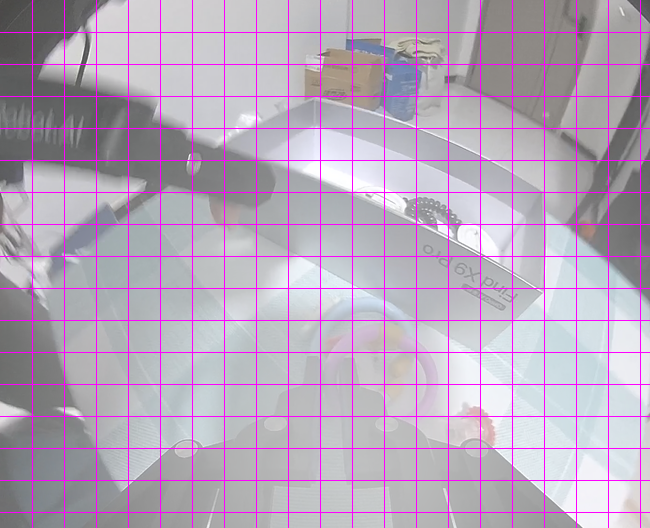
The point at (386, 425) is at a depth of 2.8 inches.
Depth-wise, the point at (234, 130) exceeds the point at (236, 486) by 35.3 inches.
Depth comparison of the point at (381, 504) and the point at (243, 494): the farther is the point at (381, 504).
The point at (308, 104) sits 7.7 inches from the camera.
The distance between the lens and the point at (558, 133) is 60.2 inches.
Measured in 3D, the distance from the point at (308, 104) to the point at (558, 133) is 95.3 inches.
